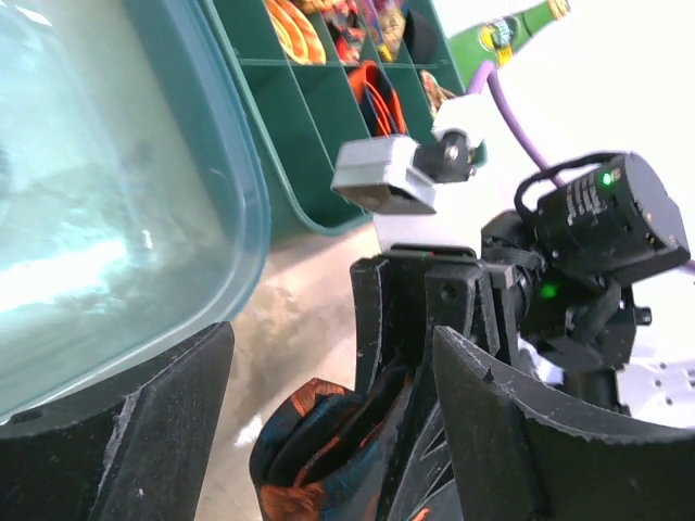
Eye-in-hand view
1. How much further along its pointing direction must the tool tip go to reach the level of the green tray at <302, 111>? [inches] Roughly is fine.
8 in
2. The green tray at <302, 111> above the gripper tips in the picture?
Yes
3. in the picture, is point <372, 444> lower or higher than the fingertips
Lower
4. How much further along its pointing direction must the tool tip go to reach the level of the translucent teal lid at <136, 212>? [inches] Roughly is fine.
4 in
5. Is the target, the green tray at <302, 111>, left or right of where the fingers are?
Left
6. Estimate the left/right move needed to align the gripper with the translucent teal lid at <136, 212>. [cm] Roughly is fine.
Left 12 cm
